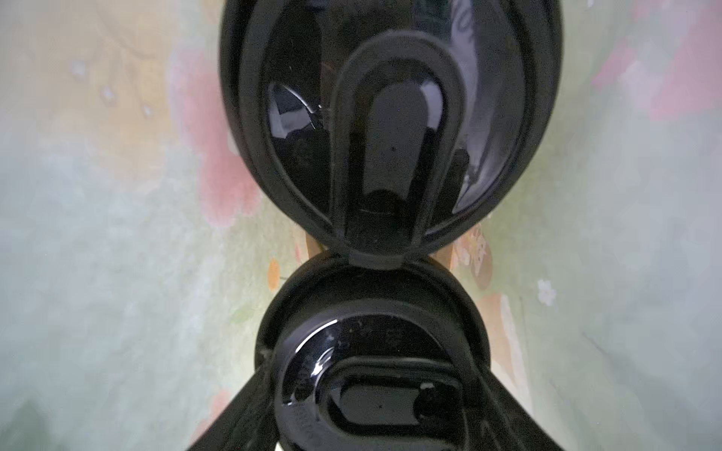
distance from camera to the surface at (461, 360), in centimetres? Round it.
Maybe 7cm.
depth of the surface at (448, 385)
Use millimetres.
75mm or so.
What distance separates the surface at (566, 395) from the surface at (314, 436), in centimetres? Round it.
Around 32cm, point to point.
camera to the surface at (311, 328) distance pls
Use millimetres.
72mm.
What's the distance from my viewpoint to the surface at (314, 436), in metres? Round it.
Looks like 0.08m.
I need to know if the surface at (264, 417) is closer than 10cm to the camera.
yes
